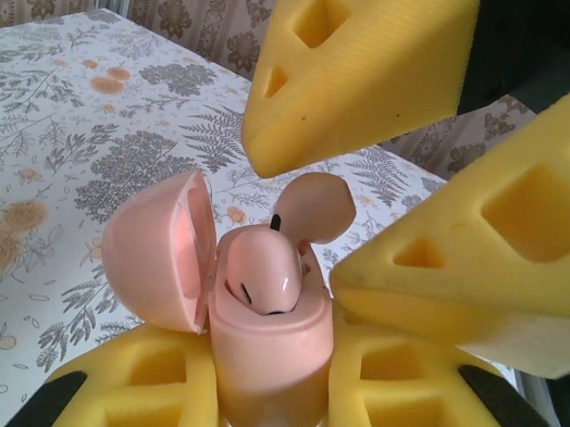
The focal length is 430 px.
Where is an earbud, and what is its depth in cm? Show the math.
Location: (263, 263)
Edge pixels: (245, 230), (282, 312)
Size in the image = sqrt((282 - 245)^2 + (312 - 230)^2) = 90 px
Real size ≈ 1.4 cm
Depth = focal length * real size / size in the image = 430 * 1.4 / 90 = 6.7 cm
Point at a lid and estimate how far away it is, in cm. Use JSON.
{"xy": [159, 237], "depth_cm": 6.2}
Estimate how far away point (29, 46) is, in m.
0.548
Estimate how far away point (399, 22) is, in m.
0.078
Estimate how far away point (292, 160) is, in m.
0.091
